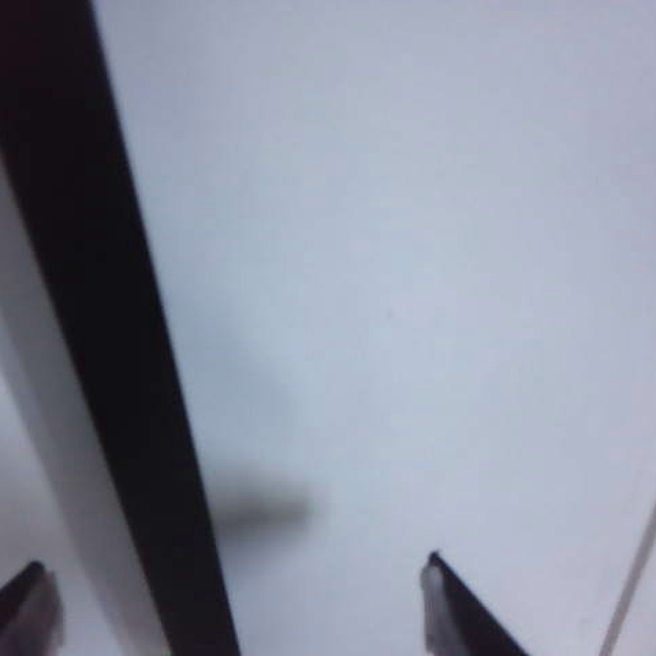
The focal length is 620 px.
the black bar handle at pixel (104, 356) lateral displacement from the fingertips (metres; use signs: + is right): -0.020
wrist image vertical delta from the tool axis to the black bar handle at pixel (104, 356) (metres; use signs: + is up): 0.029
the black bar handle at pixel (104, 356) camera range (metres): 0.097
